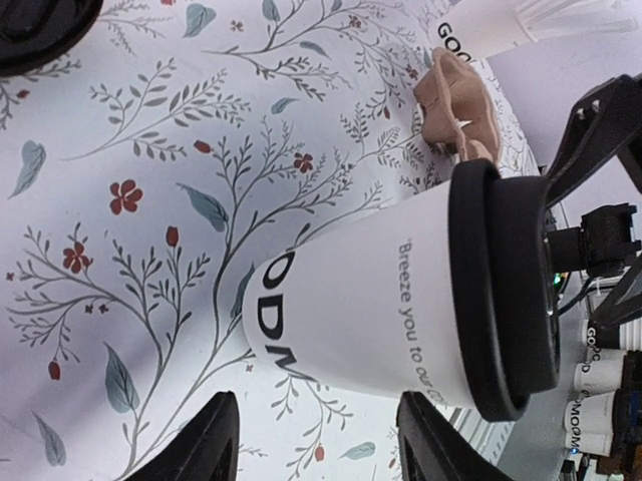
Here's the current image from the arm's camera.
**Question:** Depth ordering question: the surface at (476, 443) in front of the surface at (175, 82) relative to the camera? Yes or no?
**Answer:** no

**Question:** Estimate the distance between the camera and the surface at (53, 371). Report lengths in centimeters. Round it.
**Answer:** 11 centimetres

**Question:** From the camera, how far is the surface at (524, 91) in centimeters? Round it.
**Answer:** 48 centimetres

**Question:** How much farther from the camera is the surface at (235, 16) than the surface at (325, 365) in centimeters? Round it.
**Answer:** 8 centimetres

**Question:** Say whether the surface at (131, 429) is located less than 9 centimetres from the camera that shot this. Yes or no?
**Answer:** no

**Question:** Now find how far the surface at (235, 16) is from the surface at (131, 429). Report lengths in centimeters. Round it.
**Answer:** 24 centimetres

**Question:** Determine the distance from the surface at (53, 371) to the surface at (175, 82). Report lengths in centimeters. Round it.
**Answer:** 15 centimetres

**Question:** What distance is there between the surface at (524, 91) and the surface at (325, 365) in centimeters? Round it.
**Answer:** 58 centimetres

